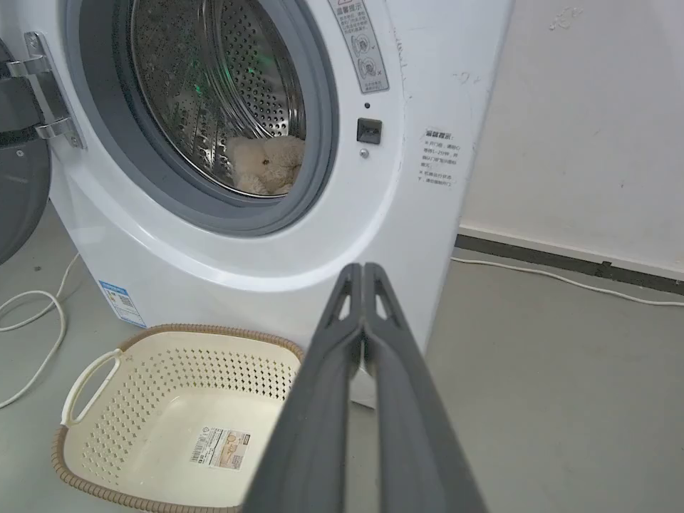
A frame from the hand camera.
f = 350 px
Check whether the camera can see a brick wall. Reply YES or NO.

NO

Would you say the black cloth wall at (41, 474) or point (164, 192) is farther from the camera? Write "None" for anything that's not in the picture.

None

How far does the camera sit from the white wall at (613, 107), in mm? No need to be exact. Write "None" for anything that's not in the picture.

657

